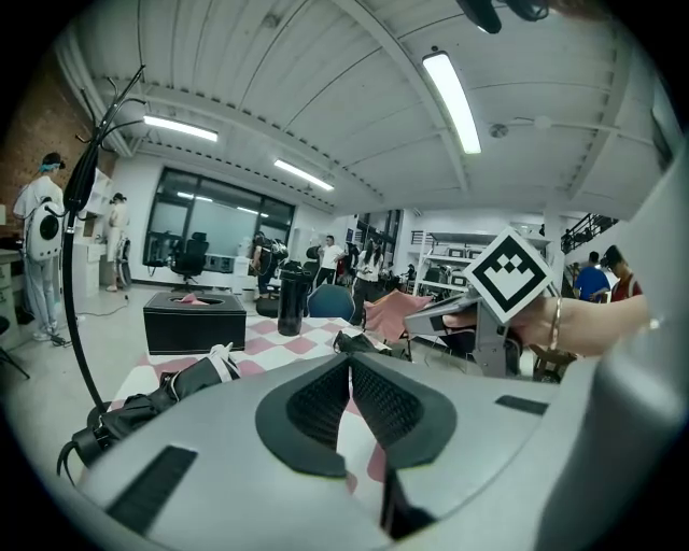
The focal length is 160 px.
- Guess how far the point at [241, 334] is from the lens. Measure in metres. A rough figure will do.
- approx. 0.30 m
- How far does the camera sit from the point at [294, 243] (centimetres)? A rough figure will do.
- approx. 411 cm
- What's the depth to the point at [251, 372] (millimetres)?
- approx. 247 mm
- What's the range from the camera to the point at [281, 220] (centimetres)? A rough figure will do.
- approx. 422 cm
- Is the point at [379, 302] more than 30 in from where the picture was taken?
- yes
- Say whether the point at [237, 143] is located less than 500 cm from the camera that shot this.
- yes
